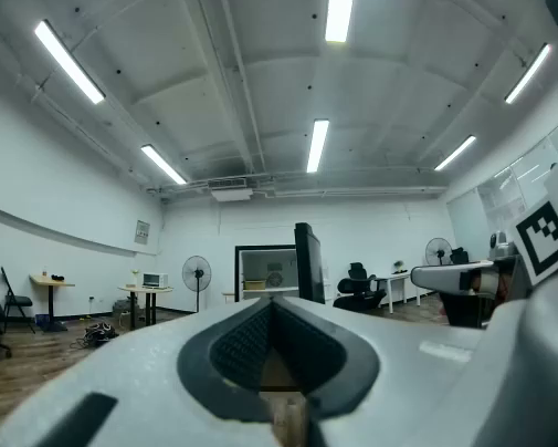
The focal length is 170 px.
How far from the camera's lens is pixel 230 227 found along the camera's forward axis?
13.350ft

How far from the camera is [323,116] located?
2.660m

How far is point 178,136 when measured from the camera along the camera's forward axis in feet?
8.340

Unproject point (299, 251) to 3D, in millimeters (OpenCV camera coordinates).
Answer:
(56, 74, 436)

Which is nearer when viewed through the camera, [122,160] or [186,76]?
[186,76]

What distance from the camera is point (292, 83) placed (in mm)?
2011

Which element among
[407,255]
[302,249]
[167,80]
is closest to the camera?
[302,249]

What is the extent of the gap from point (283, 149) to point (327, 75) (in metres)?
1.759

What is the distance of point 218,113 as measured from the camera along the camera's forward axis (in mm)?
2271

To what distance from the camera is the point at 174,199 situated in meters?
4.258

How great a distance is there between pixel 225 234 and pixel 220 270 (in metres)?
0.912

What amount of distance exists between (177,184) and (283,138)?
2.656m

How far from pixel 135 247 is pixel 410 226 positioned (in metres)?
7.081

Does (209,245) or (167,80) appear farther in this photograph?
(209,245)

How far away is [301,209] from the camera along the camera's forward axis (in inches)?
163.68

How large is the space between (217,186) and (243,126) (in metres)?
1.395

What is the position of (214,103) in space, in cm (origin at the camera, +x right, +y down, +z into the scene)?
(-95.1, -184.0, 209.2)

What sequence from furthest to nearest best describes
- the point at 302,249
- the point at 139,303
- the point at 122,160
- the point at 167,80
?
the point at 139,303, the point at 122,160, the point at 167,80, the point at 302,249

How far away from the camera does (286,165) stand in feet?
13.181

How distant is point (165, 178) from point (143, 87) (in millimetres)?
2292

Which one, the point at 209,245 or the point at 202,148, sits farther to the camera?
the point at 209,245

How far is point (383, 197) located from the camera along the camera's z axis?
13.879 feet

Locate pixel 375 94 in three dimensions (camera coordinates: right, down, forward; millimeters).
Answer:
(1644, -2114, 2165)
